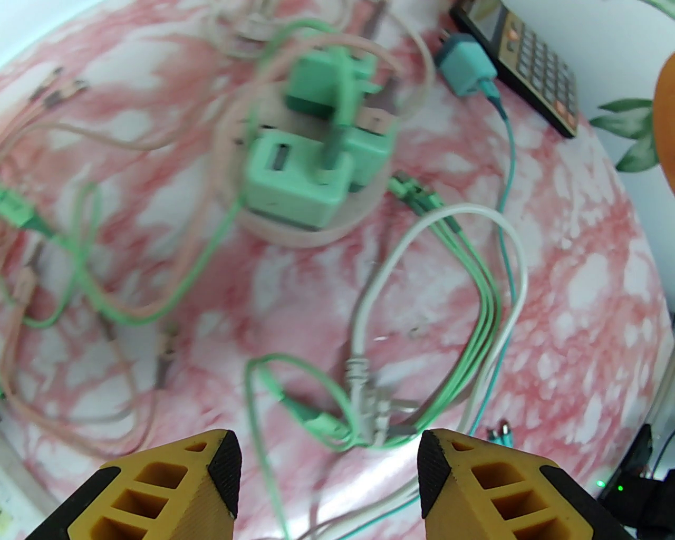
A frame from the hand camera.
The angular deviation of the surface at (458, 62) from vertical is 1 deg.
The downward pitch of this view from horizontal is 72 deg.
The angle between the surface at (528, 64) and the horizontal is 9 deg.
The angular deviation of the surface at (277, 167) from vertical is 86 deg.
